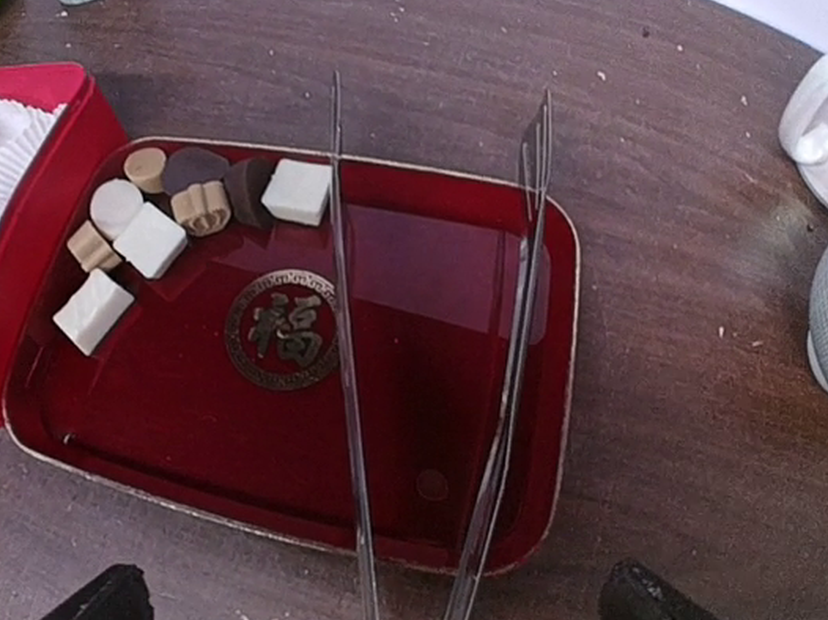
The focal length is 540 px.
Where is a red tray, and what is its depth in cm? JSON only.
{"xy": [159, 417], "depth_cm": 21.7}
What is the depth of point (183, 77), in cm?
29.9
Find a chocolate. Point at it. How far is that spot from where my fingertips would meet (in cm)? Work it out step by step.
Where the fingertips would meet: at (373, 602), depth ≈ 9.2 cm
Chocolate: at (247, 178), depth ≈ 22.9 cm
Forward = object depth - fingertip depth = 22.9 - 9.2 = 13.7 cm
Right of the fingertips ≈ -5.4 cm
Down from the fingertips ≈ -11.6 cm
Straight-line distance = sqrt(forward^2 + right^2 + down^2) = sqrt(13.7^2 + (-5.4)^2 + (-11.6)^2) = 18.7 cm
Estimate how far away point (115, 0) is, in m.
0.34
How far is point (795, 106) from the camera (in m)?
0.21
